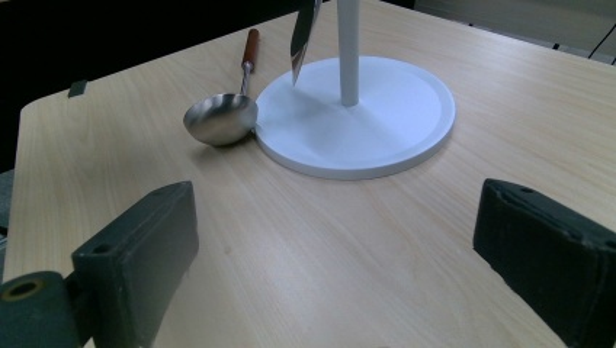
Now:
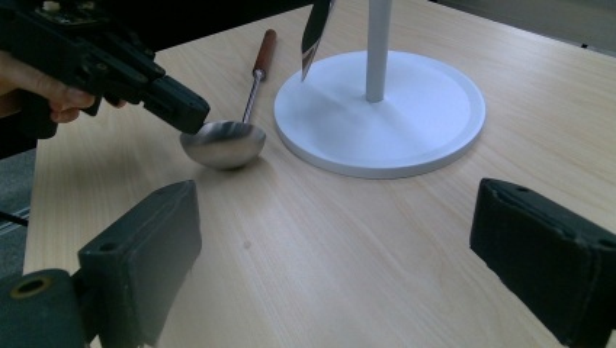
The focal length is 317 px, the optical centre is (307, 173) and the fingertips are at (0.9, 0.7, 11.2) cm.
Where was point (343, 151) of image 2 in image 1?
[320, 155]
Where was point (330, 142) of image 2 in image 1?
[308, 147]
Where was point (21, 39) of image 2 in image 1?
out of view
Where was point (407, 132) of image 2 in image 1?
[381, 133]
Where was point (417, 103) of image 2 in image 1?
[391, 105]
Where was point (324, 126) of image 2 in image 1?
[303, 131]
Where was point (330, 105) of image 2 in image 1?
[310, 110]
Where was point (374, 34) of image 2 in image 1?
[344, 40]
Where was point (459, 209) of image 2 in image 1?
[432, 205]
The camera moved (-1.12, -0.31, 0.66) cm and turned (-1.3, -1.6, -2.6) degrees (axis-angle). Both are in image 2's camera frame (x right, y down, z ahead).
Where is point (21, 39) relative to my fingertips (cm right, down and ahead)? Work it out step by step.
Same point in image 1: out of view, so can't triangulate
Depth ~ 18.6 cm
Right of the camera = (x - centre x) * depth / focal length = (21 - 307) * 18.6 / 317 = -16.8 cm
Down from the camera = (y - centre y) * depth / focal length = (39 - 173) * 18.6 / 317 = -7.9 cm
Offset = (right, down, depth) - fingertips = (-16.8, -7.9, 18.6) - (0.9, 0.7, 11.2) = (-17.7, -8.6, 7.4) cm
If I closed now, would that point be between the fingertips? no
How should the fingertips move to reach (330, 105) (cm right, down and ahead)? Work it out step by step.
Same point in image 1: (310, 110)
Lens distortion: small
With the camera's turn undone = (310, 110) rotated by (1.3, 1.6, 2.6) degrees = (322, 103)
Shift in x = 322 - 330 = -8 px, too small to triangulate
Depth ~ 32.4 cm
Right of the camera = (x - centre x) * depth / focal length = (330 - 307) * 32.4 / 317 = 2.4 cm
Down from the camera = (y - centre y) * depth / focal length = (105 - 173) * 32.4 / 317 = -7.0 cm
Offset = (right, down, depth) - fingertips = (2.4, -7.0, 32.4) - (0.9, 0.7, 11.2) = (1.5, -7.7, 21.2) cm
If I closed now, would that point be between the fingertips? no
